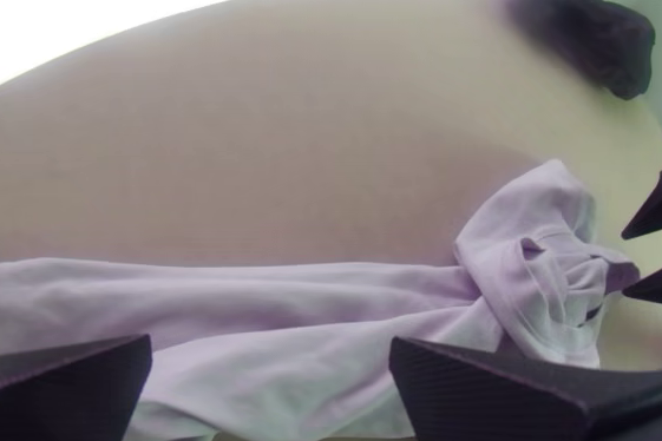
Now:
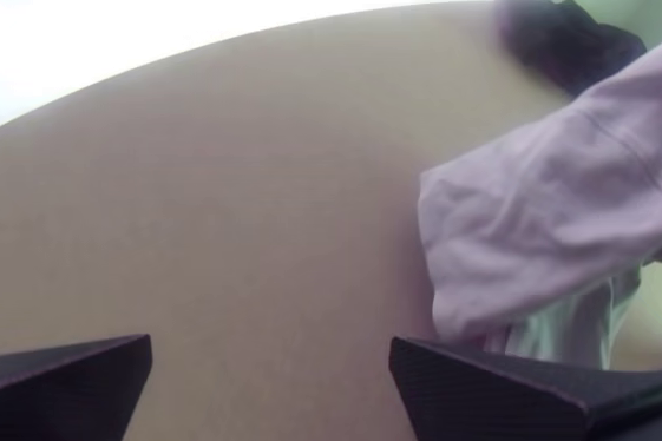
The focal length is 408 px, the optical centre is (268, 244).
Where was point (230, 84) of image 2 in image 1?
[228, 45]
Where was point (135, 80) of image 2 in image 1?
[129, 41]
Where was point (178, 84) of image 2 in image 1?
[174, 45]
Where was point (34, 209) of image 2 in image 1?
[21, 174]
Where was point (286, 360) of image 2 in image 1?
hidden
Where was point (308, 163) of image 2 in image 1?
[310, 125]
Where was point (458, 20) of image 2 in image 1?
out of view
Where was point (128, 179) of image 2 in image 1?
[119, 141]
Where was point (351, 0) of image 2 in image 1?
out of view
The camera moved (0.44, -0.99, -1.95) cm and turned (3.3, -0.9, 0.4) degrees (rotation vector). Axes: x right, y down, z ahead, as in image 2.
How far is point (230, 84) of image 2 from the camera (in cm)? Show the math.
Same point in image 1: (228, 45)
Lens distortion: too large to triangulate
Depth: about 40.7 cm
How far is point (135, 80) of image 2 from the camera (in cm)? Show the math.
Same point in image 1: (129, 41)
Lens distortion: too large to triangulate
Depth: about 40.4 cm
